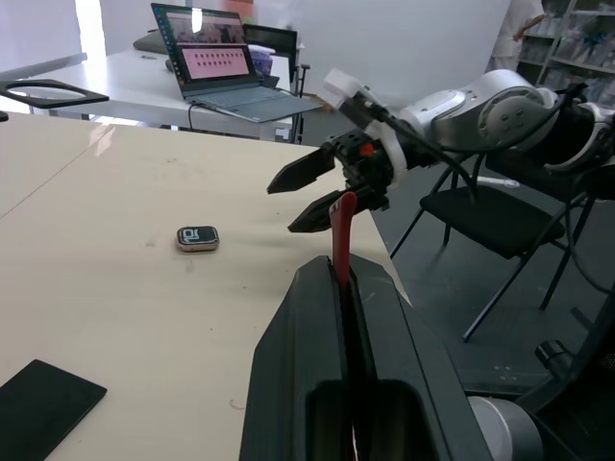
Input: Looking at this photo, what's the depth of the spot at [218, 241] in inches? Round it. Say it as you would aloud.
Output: Fifteen inches
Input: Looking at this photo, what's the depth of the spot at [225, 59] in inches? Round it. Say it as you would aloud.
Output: Forty-one inches
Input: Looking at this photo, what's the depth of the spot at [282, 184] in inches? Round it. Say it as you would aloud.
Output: Fifteen inches
